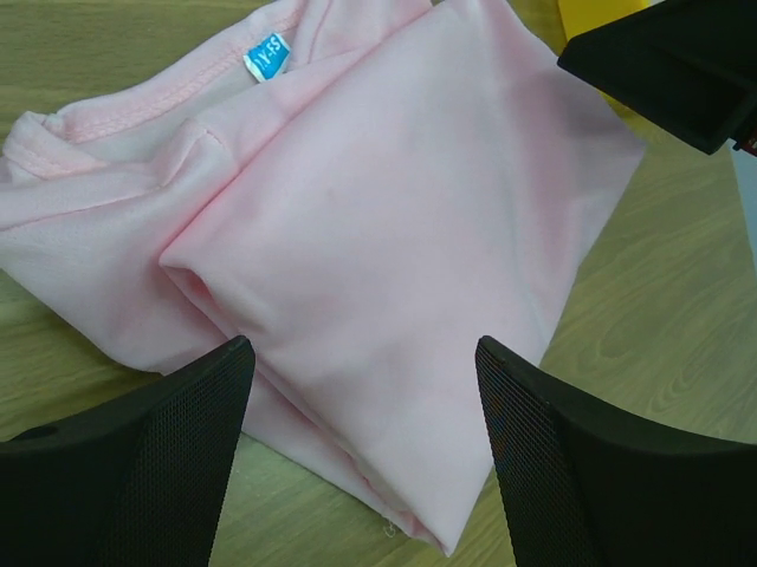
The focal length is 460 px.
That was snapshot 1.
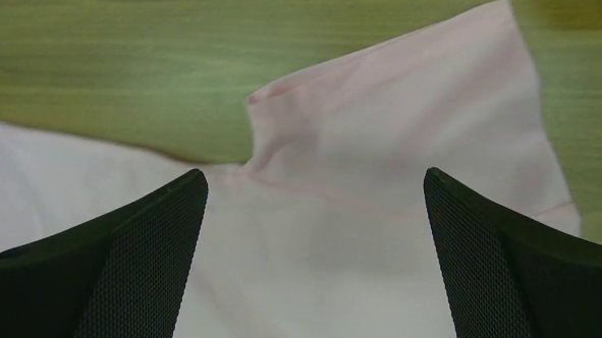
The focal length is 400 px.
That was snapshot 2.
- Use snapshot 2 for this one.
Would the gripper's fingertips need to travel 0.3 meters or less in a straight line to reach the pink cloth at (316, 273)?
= yes
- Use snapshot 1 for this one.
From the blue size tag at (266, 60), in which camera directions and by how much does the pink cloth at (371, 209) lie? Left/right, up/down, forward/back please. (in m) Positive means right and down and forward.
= [0.05, 0.07, 0.00]
